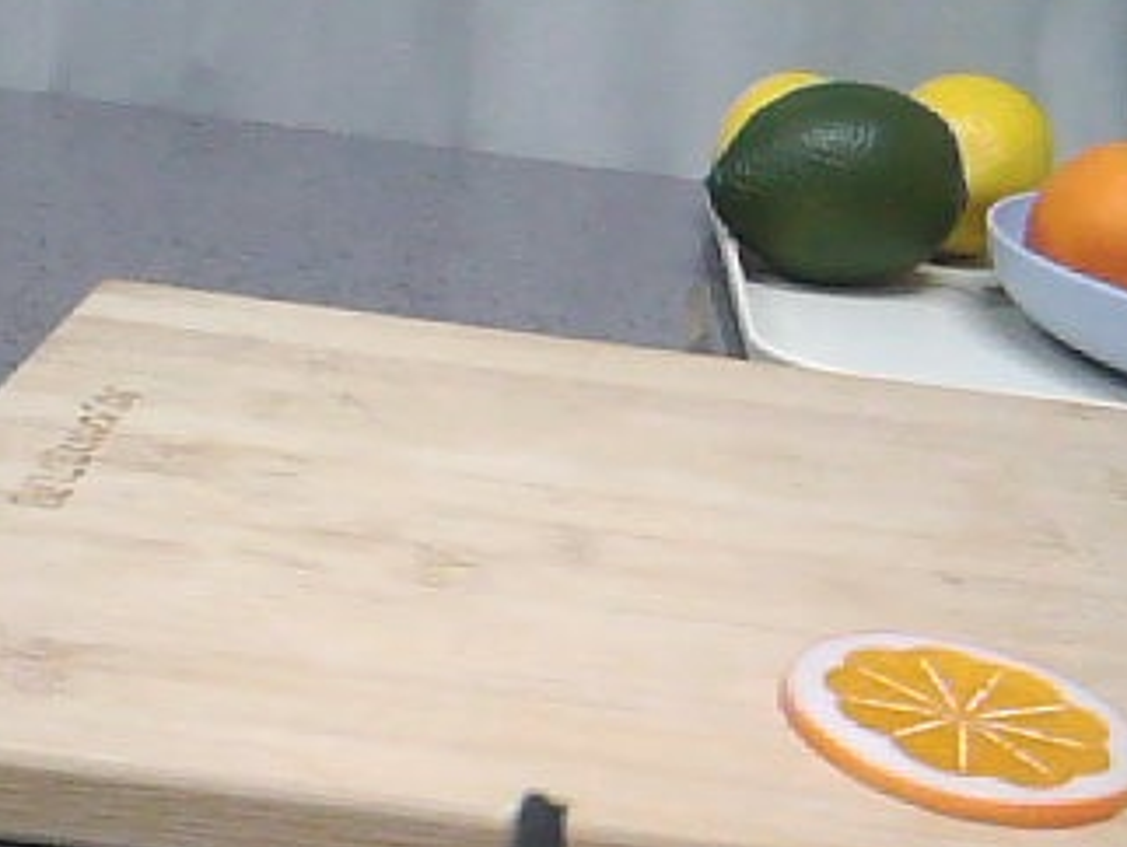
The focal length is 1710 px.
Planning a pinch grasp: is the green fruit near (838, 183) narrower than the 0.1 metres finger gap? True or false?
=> true
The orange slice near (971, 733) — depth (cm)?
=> 27.8 centimetres
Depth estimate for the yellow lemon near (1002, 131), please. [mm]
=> 633 millimetres
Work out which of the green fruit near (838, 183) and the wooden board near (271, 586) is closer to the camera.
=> the wooden board
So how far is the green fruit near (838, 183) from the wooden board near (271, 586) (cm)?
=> 33.7 centimetres
